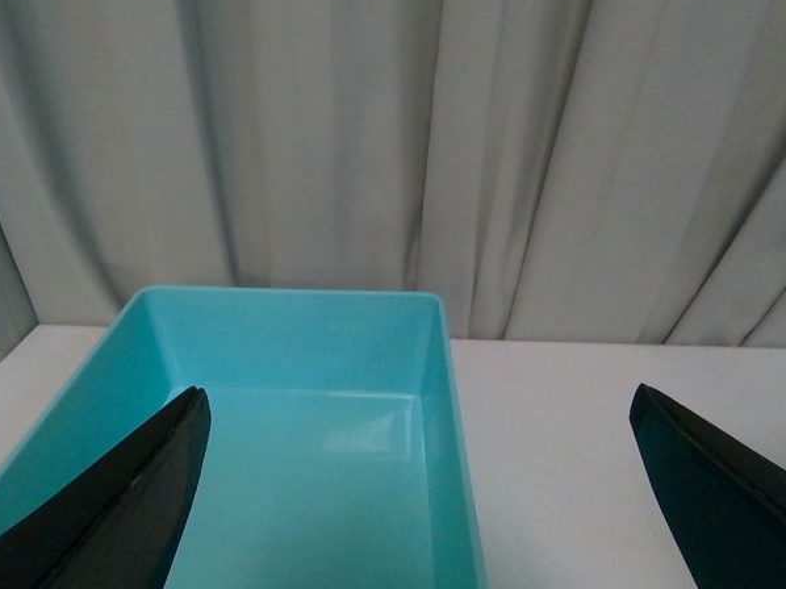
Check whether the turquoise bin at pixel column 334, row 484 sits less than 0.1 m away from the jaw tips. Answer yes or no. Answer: No
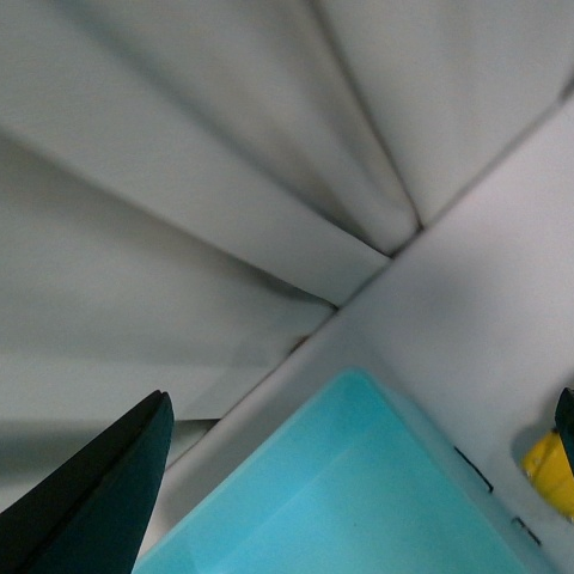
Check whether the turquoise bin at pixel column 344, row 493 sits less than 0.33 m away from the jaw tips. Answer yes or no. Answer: Yes
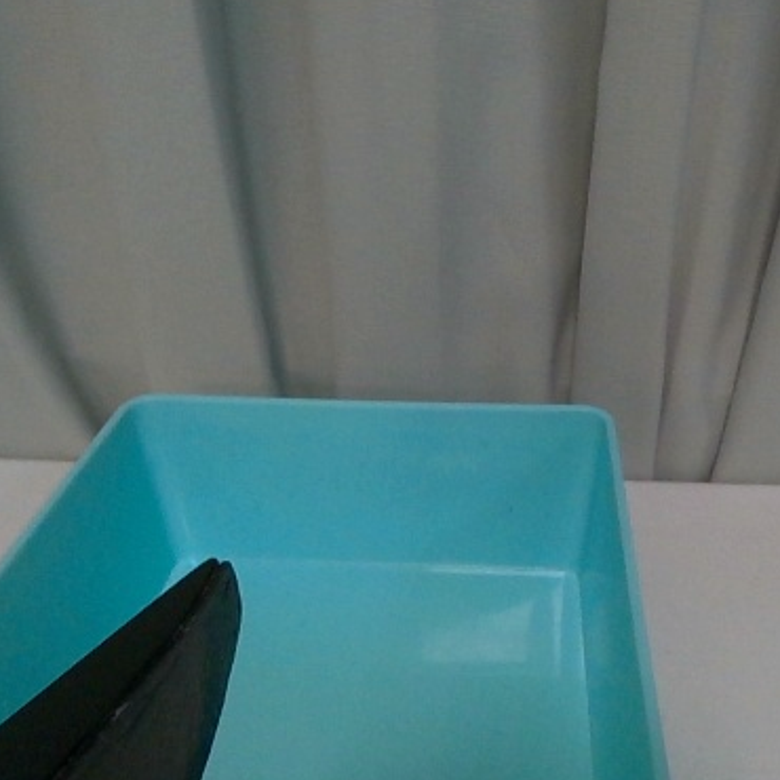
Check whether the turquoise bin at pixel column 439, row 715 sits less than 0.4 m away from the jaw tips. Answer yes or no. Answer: Yes
